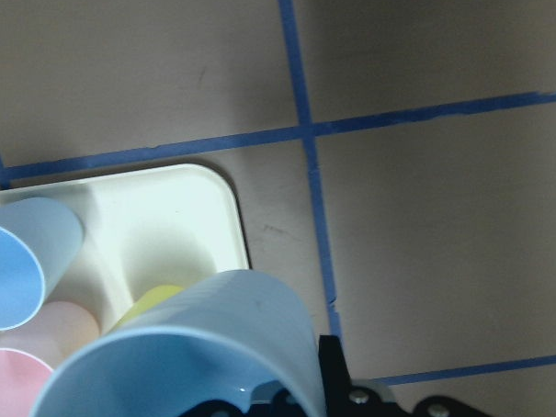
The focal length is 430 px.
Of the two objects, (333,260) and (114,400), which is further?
(333,260)

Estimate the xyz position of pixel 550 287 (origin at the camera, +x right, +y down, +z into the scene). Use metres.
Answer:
(0.235, 0.068, 0.365)

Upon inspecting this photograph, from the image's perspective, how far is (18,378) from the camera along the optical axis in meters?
0.294

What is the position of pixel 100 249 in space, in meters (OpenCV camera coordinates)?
(-0.144, 0.033, 0.346)

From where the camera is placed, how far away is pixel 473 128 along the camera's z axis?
0.324 metres

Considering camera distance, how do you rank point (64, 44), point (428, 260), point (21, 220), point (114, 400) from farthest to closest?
point (428, 260) → point (64, 44) → point (21, 220) → point (114, 400)

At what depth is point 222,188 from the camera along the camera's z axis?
0.330 metres

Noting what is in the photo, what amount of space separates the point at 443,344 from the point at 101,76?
360 mm

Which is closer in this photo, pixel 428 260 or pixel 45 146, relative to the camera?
pixel 45 146

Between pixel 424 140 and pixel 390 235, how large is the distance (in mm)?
81

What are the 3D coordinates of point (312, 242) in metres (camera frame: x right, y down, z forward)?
(0.029, 0.028, 0.351)

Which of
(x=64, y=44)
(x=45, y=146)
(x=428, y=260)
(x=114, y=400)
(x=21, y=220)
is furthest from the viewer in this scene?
(x=428, y=260)

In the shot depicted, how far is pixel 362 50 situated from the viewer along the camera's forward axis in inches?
12.07

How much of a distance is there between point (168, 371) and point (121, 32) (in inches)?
9.38

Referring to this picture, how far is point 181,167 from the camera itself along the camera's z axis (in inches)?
12.84

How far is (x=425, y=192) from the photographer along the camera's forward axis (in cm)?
33.9

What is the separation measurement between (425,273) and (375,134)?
5.01 inches

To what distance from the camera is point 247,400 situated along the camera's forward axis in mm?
186

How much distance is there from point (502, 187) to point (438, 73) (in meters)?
0.106

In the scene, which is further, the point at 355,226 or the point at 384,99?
the point at 355,226

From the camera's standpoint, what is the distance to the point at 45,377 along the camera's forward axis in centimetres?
29.5

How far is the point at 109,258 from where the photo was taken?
349 mm

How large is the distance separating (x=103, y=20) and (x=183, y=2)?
0.058 m
